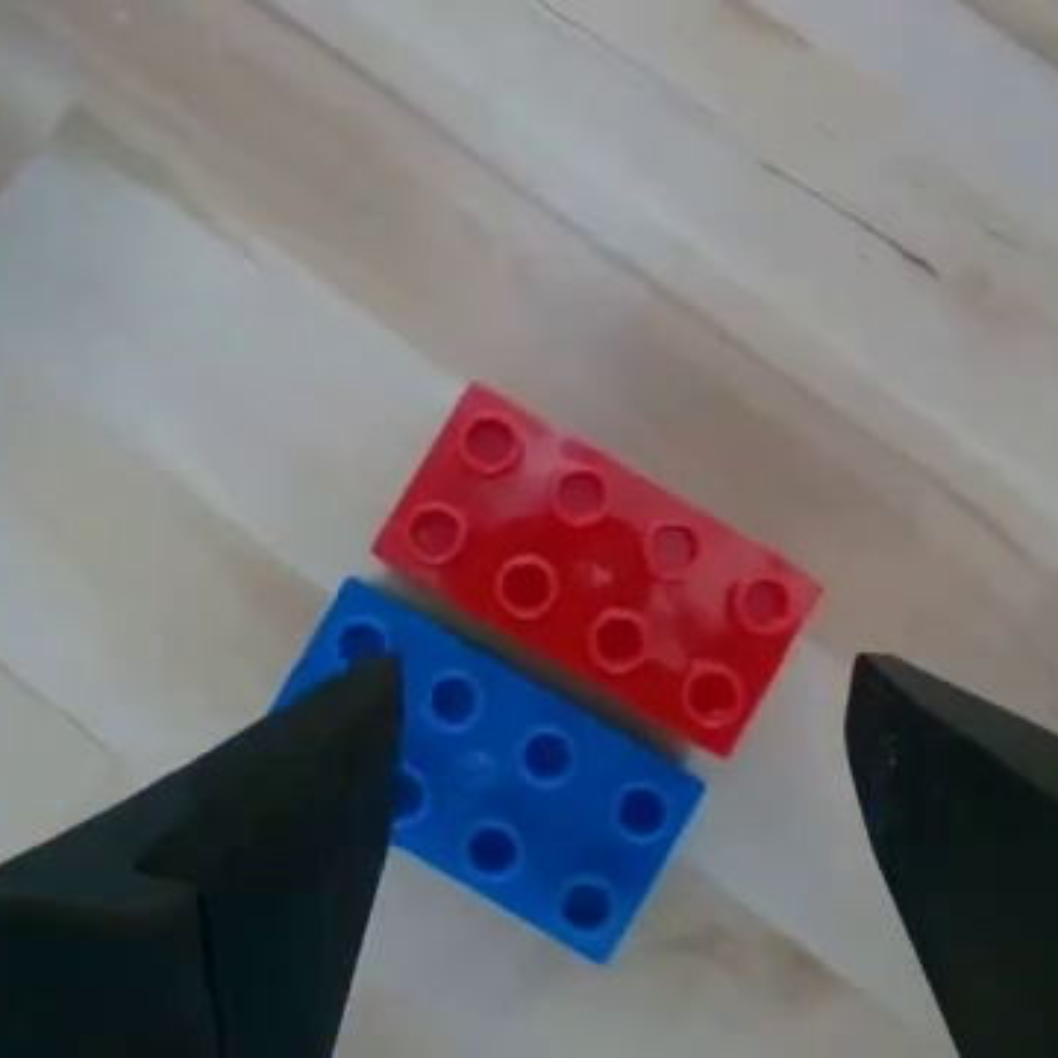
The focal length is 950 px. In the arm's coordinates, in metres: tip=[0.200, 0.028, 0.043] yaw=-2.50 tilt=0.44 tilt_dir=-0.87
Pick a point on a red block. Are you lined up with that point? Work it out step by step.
Red block: pixel (598, 601)
Where the gripper would land: (617, 676)
Offset right in the picture ≈ -0.003 m
Offset up in the picture ≈ 0.011 m
Picture right, in the arm's axes = (cos(yaw), sin(yaw)) = (cos(-2.50), sin(-2.50)) = (-0.801, -0.598)
Picture up, in the arm's axes = (-sin(yaw), cos(yaw)) = (0.598, -0.801)
Move = offset right · picture right + offset up · picture up = -0.003 · (-0.801, -0.598) + 0.011 · (0.598, -0.801) = (0.009, -0.007) m
New position = tip + move = (0.200, 0.028) + (0.009, -0.007) = (0.209, 0.021) m
Distance to move = √(0.009² + (-0.007)²) = 0.011 m
Lined up (within 0.02 m)? 0.011 < 0.02, so yes
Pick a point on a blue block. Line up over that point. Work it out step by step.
Blue block: pixel (524, 792)
Where the gripper would land: (617, 676)
Offset right in the picture ≈ -0.014 m
Offset up in the picture ≈ -0.017 m
Picture right, in the arm's axes = (cos(yaw), sin(yaw)) = (cos(-2.50), sin(-2.50)) = (-0.801, -0.598)
Picture up, in the arm's axes = (-sin(yaw), cos(yaw)) = (0.598, -0.801)
Move = offset right · picture right + offset up · picture up = -0.014 · (-0.801, -0.598) + (-0.017) · (0.598, -0.801) = (0.001, 0.022) m
New position = tip + move = (0.200, 0.028) + (0.001, 0.022) = (0.201, 0.050) m
Distance to move = √(0.001² + 0.022²) = 0.022 m
Lined up before the move (within 0.02 m)? 0.022 ≥ 0.02, so no
